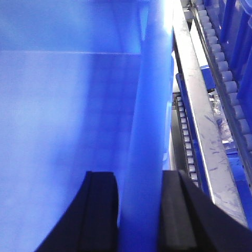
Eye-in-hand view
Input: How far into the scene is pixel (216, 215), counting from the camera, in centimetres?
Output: 7.9
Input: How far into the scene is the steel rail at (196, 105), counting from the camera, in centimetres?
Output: 47.4
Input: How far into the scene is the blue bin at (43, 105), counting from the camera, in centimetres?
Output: 30.0
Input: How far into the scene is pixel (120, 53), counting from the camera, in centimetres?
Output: 31.8
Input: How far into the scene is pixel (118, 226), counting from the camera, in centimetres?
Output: 8.7
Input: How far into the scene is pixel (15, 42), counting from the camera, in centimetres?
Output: 33.9
